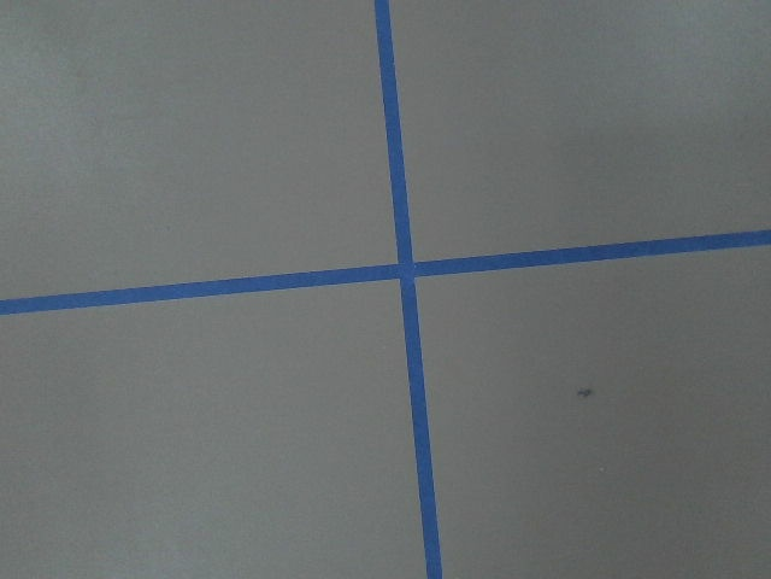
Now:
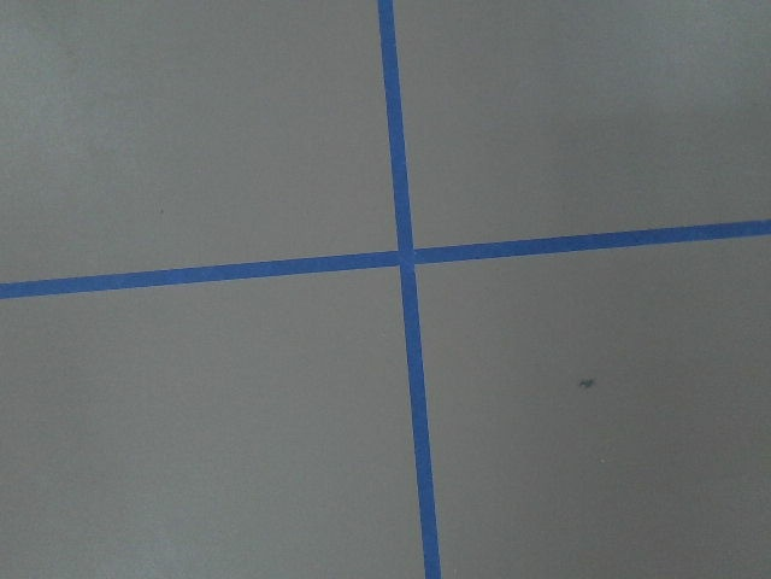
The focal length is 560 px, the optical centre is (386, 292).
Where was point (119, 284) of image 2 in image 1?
[127, 298]
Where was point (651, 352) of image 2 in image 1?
[648, 362]
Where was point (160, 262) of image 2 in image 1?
[167, 277]
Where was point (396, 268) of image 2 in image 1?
[397, 281]
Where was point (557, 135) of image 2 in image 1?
[553, 150]
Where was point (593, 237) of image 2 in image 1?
[589, 248]
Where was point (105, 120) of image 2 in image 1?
[113, 139]
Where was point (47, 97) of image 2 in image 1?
[57, 117]
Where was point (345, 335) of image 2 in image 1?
[347, 347]
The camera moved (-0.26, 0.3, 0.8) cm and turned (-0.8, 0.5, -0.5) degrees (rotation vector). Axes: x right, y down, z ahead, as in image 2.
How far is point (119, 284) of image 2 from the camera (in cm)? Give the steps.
Match in image 1: (127, 298)
Lens distortion: small
With the camera's turn undone = (127, 298) rotated by (0.8, -0.5, 0.5) degrees = (121, 288)
Parallax in y = 288 - 284 = 4 px, too small to triangulate
Depth by eye ≈ 36.6 cm
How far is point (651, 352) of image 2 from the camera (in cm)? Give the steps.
Match in image 1: (648, 362)
Lens distortion: small
With the camera's turn undone = (648, 362) rotated by (0.8, -0.5, 0.5) degrees = (641, 356)
Parallax in x = 641 - 651 = -10 px
Pixels from centre = 641 - 386 = 255 px
Depth = (focal length · move right - pixels from centre · move ahead) / parallax = (560 · (-0.26) - 255 · 0.8) / (-10) = (-145.6 - 204) / (-10) = -349.6 / (-10) = 35.0 cm
